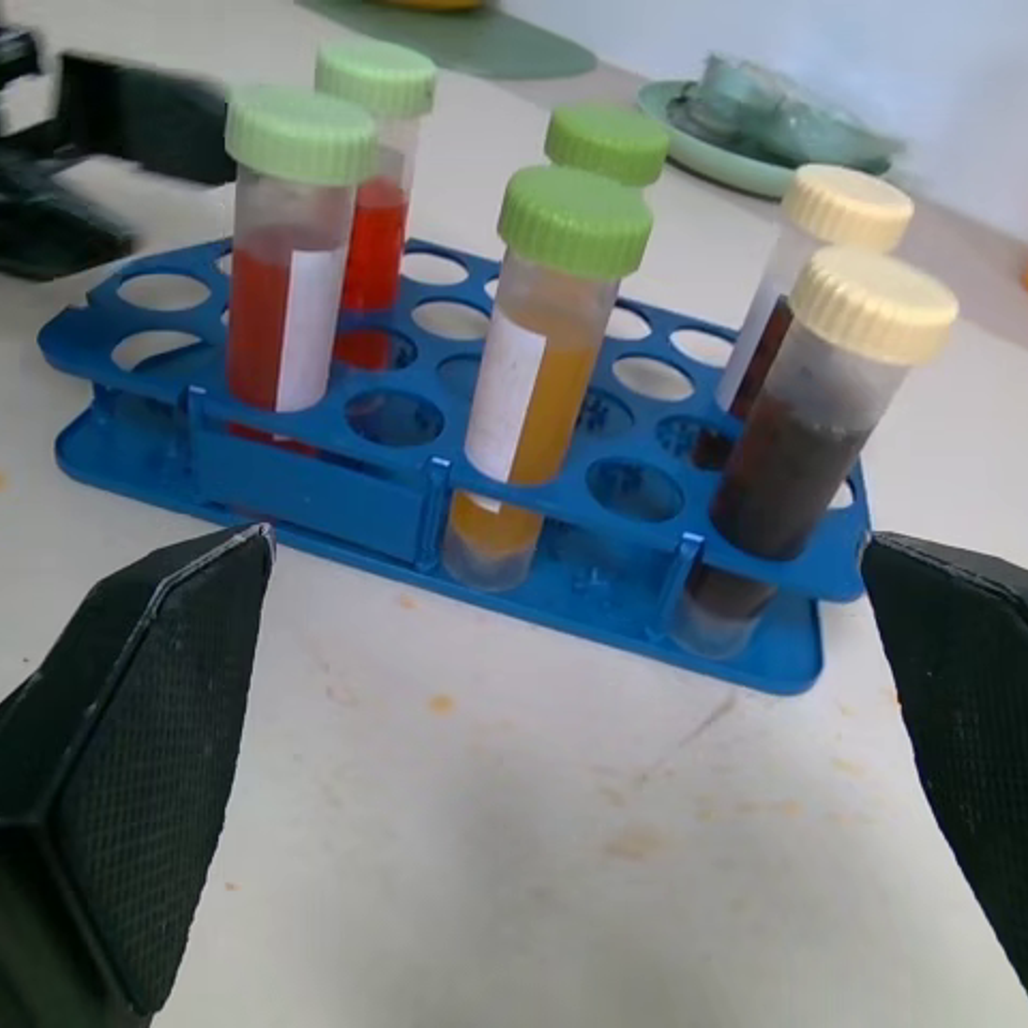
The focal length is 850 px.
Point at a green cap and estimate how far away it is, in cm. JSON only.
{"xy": [292, 133], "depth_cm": 18.7}
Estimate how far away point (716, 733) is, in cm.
23.9
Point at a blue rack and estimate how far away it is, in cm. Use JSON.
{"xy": [363, 497], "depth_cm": 24.5}
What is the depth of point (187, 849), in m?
0.074
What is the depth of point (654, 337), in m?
0.306
